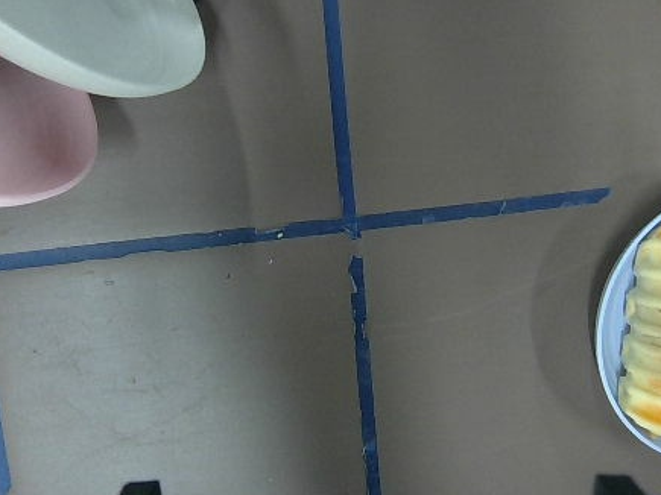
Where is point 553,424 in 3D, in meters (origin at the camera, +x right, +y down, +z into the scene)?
(0.162, 0.128, 0.514)

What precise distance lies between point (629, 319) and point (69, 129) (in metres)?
0.39

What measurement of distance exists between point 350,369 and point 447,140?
0.17 m

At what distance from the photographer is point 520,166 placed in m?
0.48

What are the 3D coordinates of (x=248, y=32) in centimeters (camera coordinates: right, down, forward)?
(-5.1, -13.3, 43.3)

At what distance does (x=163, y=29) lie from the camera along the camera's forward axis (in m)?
0.36

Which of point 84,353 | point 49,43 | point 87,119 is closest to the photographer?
point 49,43

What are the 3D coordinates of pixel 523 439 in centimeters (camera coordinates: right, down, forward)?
(13.9, 13.9, 51.1)

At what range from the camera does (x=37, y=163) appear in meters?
0.33

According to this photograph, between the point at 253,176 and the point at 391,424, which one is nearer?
the point at 253,176

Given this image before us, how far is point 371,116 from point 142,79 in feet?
0.60

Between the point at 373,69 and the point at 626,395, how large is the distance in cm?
28.1

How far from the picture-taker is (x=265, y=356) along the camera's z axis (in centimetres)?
46.7

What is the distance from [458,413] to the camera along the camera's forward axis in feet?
1.64

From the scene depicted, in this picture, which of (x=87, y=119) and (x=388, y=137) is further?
(x=388, y=137)

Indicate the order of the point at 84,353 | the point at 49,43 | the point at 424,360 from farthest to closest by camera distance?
the point at 424,360 → the point at 84,353 → the point at 49,43

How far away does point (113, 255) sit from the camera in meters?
0.44

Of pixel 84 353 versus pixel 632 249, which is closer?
pixel 84 353

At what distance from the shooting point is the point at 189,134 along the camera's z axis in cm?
43.6

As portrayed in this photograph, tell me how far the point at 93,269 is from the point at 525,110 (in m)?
0.30

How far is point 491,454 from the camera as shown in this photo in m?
0.51

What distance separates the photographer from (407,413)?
491 millimetres

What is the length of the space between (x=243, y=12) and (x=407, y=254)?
0.616 feet
